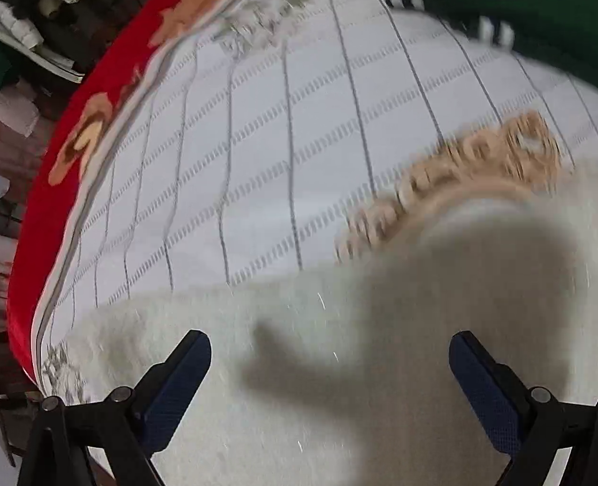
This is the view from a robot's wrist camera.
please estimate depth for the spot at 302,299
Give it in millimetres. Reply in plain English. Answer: Roughly 178 mm.
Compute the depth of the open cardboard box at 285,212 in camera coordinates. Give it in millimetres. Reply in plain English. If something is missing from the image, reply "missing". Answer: missing
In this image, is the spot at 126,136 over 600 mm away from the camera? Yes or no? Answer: No
